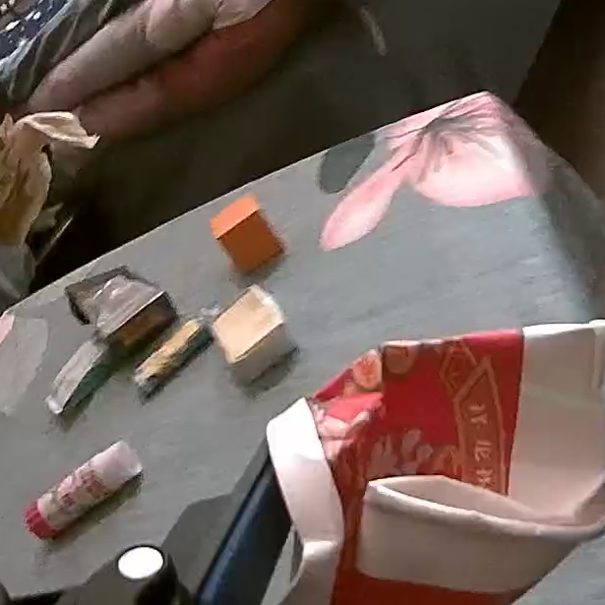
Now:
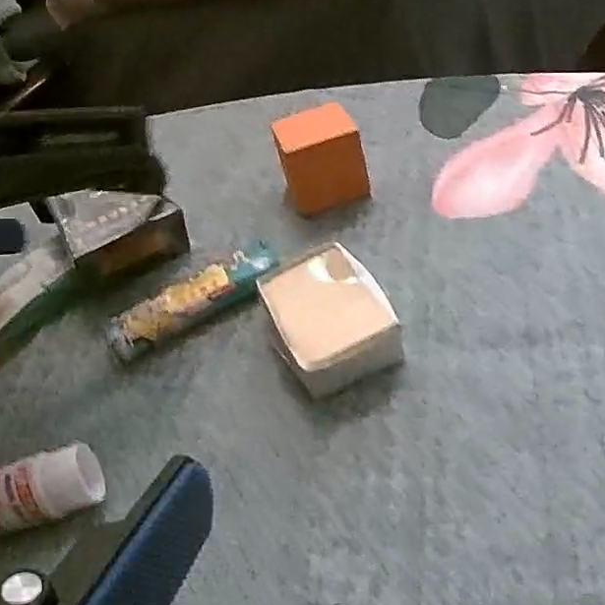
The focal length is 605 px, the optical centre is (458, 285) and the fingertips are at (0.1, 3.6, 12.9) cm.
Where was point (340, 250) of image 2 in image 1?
[255, 290]
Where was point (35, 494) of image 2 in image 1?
[98, 476]
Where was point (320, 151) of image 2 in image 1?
[239, 231]
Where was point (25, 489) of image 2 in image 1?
[91, 475]
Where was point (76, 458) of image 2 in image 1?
[118, 450]
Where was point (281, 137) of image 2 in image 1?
[215, 228]
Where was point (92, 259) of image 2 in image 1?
[116, 337]
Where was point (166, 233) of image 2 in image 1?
[161, 309]
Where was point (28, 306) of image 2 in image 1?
[84, 379]
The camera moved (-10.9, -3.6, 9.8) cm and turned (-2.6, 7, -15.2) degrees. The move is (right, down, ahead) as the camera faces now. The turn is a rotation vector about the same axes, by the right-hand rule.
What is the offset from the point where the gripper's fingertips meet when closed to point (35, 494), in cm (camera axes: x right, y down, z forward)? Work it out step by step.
Same point in image 1: (98, 476)
Lens distortion: too large to triangulate
Depth: about 15.4 cm
Right of the camera: about -13.9 cm
Down from the camera: about 6.9 cm
Offset = (right, down, depth) - fingertips = (-13.9, 6.9, 15.4) - (0.1, 3.6, 12.9) = (-14.0, 3.3, 2.5) cm
Would the fingertips close on that exact spot? no
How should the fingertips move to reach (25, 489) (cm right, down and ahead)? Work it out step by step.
Same point in image 1: (91, 475)
Lens distortion: too large to triangulate
Depth: about 15.3 cm
Right of the camera: about -14.3 cm
Down from the camera: about 6.7 cm
Offset = (right, down, depth) - fingertips = (-14.3, 6.7, 15.3) - (0.1, 3.6, 12.9) = (-14.4, 3.1, 2.4) cm
Would the fingertips close on that exact spot? no
